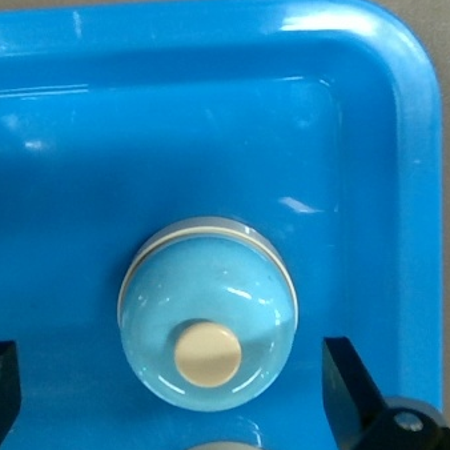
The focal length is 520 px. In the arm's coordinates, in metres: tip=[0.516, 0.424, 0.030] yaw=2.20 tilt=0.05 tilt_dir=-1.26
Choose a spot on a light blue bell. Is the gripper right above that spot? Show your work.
Light blue bell: at (208, 333)
Going straight down, the gripper lands at: (170, 347)
Gap right in the picture: about 0.012 m
Gap up in the picture: about 0.008 m
Picture right, in the arm's axes = (cos(yaw), sin(yaw)) = (cos(2.20), sin(2.20)) = (-0.589, 0.808)
Picture up, in the arm's axes = (-sin(yaw), cos(yaw)) = (-0.808, -0.589)
Move = gap right * picture right + gap up * picture up = 0.012 * (-0.589, 0.808) + 0.008 * (-0.808, -0.589) = (-0.014, 0.005) m
New position = tip + move = (0.516, 0.424) + (-0.014, 0.005) = (0.502, 0.429) m
Distance to move = sqrt((-0.014)^2 + 0.005^2) = 0.015 m
Lined up (within 0.02 m)? 0.015 < 0.02, so yes
